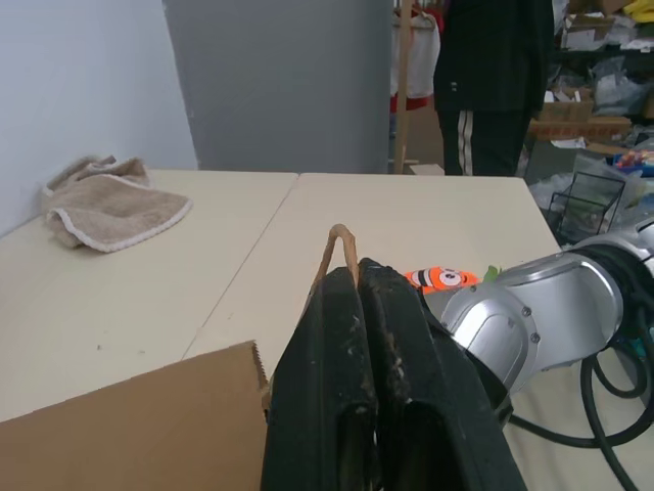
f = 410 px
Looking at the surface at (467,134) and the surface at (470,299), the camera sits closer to the surface at (470,299).
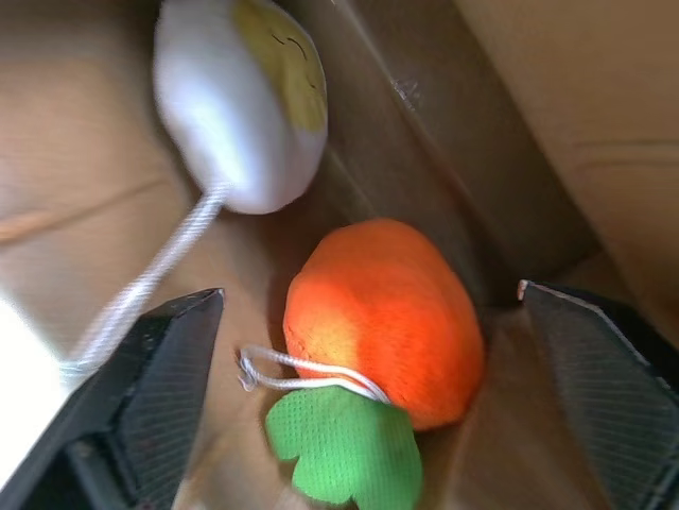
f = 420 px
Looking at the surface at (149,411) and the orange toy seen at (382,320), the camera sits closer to the surface at (149,411).
